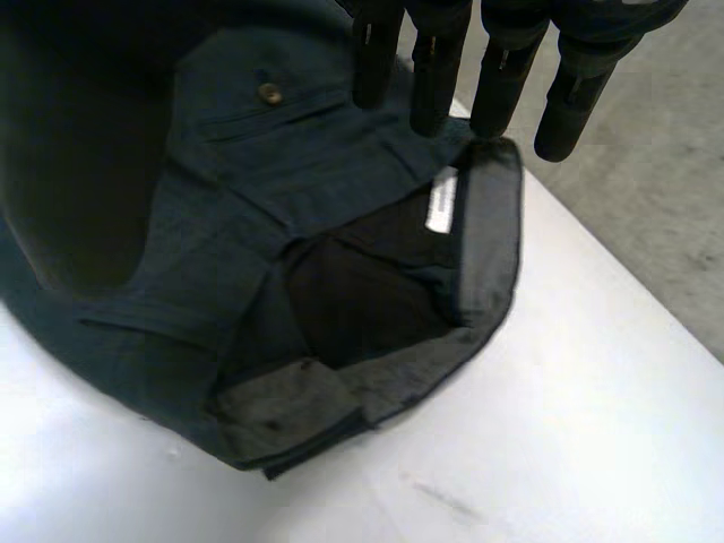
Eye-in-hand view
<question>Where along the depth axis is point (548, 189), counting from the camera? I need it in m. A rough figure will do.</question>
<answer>0.66 metres.</answer>
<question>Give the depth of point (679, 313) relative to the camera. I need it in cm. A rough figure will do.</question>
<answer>Point (679, 313) sits about 57 centimetres away.</answer>
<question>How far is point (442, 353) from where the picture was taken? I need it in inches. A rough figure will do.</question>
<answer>About 11 inches from the camera.</answer>
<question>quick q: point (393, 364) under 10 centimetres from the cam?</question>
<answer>no</answer>
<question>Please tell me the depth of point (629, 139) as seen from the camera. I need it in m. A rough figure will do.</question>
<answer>It's about 0.58 metres away.</answer>
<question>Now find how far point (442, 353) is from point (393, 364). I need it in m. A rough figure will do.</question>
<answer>Approximately 0.04 metres.</answer>
